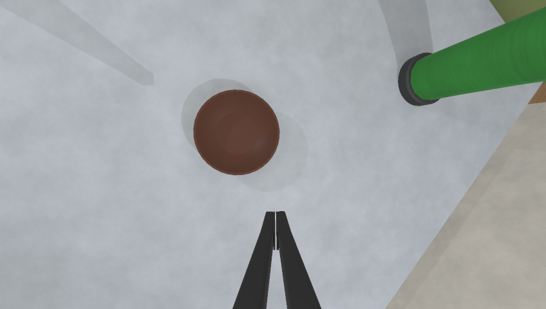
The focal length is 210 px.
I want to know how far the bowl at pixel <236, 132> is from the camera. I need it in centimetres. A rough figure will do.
33 cm or so.
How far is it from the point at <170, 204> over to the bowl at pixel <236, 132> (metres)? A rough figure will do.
It's about 0.15 m.
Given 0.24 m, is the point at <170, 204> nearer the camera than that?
Nope
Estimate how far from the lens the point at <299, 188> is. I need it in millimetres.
I'd say 358 mm.
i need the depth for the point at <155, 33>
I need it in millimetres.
I'd say 298 mm.
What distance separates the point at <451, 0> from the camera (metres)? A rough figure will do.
The depth is 0.40 m.
